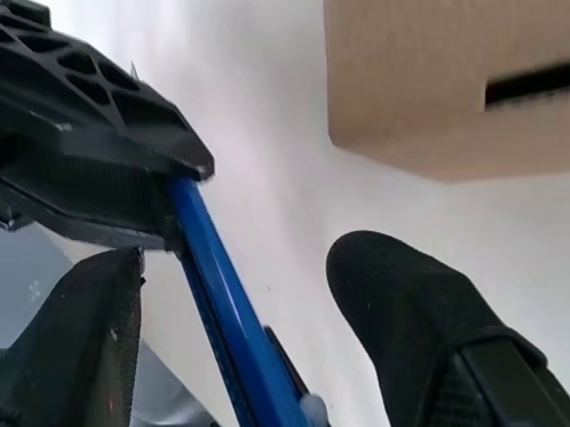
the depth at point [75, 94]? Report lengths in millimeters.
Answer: 95 millimeters
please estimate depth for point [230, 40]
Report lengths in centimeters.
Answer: 19.9 centimeters
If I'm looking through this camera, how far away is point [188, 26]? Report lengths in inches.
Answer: 8.4 inches
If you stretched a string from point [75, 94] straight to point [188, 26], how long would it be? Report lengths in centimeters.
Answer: 13.1 centimeters
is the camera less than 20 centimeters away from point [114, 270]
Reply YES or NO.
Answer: YES
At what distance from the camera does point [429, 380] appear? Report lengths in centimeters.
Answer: 7.0 centimeters
